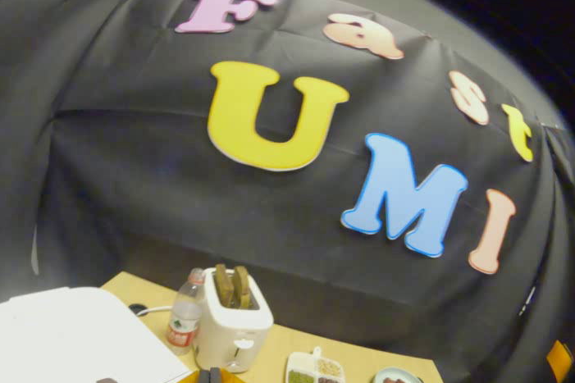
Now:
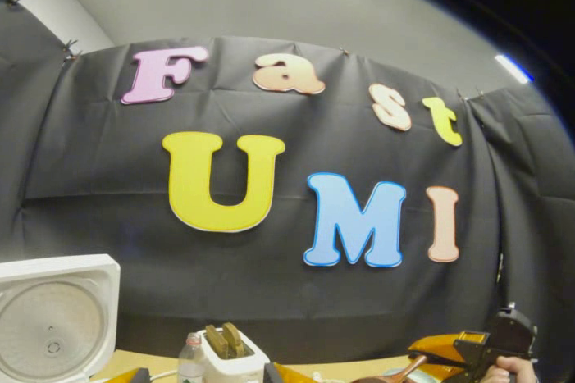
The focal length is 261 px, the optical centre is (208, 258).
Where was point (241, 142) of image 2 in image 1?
[299, 82]
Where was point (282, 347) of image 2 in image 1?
[291, 307]
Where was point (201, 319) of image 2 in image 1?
[214, 255]
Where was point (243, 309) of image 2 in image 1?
[261, 255]
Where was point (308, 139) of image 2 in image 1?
[374, 99]
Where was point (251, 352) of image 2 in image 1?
[256, 306]
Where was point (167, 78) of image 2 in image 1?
[229, 14]
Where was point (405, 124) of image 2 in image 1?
[482, 118]
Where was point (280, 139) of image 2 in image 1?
[344, 89]
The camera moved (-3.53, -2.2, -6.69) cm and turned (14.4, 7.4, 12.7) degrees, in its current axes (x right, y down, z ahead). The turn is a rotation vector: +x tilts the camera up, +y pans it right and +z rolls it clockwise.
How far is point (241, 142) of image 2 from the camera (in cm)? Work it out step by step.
Match in image 1: (299, 82)
Lens distortion: too large to triangulate
Depth by eye ≈ 72.4 cm
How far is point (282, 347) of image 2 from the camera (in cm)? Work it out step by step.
Match in image 1: (291, 307)
Lens distortion: too large to triangulate
Depth by eye ≈ 80.4 cm
